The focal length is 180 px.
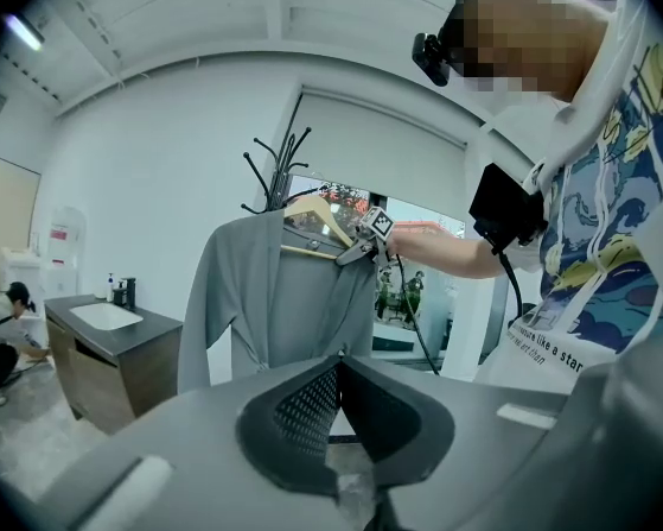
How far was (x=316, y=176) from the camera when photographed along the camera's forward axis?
3.686 ft

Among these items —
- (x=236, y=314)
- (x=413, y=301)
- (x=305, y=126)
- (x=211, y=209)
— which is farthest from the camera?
(x=413, y=301)

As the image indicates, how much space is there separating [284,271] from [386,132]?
1.40m

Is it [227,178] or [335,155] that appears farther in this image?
[335,155]

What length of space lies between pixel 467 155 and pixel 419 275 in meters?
1.23

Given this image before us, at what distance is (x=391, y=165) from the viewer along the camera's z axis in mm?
1185

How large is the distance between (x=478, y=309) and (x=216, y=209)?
1865mm

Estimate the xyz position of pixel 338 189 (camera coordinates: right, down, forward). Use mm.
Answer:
(48, -546, 1231)

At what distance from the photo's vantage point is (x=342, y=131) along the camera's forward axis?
115.0cm

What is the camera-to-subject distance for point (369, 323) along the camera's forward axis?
50.4 cm

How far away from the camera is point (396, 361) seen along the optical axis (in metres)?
1.32

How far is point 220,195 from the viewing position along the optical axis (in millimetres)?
886

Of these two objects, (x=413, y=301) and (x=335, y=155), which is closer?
(x=335, y=155)

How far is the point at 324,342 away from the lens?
1.579 feet

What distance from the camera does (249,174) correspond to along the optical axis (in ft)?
2.98

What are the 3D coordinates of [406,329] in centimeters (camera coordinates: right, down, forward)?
(62.2, 53.6, 136.9)

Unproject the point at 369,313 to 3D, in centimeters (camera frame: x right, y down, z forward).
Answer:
(11.1, 14.0, 50.6)

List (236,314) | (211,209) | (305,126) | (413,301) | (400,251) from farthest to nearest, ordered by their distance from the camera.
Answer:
(413,301) > (305,126) > (211,209) > (400,251) > (236,314)

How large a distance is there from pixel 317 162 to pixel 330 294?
1017 millimetres

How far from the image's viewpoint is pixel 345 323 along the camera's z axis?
1.617 feet

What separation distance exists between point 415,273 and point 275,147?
4.509ft

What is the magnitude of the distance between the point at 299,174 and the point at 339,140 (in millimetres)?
399

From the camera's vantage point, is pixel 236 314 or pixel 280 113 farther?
pixel 280 113
